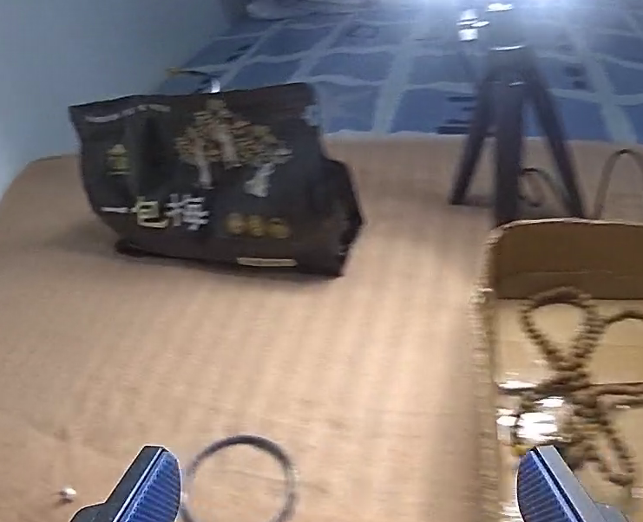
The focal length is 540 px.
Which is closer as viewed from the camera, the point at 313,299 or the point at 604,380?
the point at 604,380

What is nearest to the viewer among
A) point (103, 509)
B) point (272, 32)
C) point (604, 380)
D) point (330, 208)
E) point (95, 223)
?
point (103, 509)

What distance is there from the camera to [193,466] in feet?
0.982

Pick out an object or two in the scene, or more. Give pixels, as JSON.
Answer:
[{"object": "bangle", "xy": [239, 491]}, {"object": "bead necklace", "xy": [577, 359]}]

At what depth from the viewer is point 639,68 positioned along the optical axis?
68.0cm

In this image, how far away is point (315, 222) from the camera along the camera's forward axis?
379 mm

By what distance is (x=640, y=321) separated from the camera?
31.3cm

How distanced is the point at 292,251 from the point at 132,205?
15.3 cm

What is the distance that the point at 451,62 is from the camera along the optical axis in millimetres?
750

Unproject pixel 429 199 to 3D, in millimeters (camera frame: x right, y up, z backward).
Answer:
(95, 55, -465)

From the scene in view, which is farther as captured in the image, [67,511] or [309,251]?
[309,251]

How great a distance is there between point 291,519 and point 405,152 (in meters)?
0.378

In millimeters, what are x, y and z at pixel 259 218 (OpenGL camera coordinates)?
(-45, 31, -393)

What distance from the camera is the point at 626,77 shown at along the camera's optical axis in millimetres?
654

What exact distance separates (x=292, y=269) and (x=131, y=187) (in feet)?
0.517

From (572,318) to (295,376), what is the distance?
7.40 inches

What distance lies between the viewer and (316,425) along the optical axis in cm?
30.9

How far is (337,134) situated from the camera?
23.77 inches
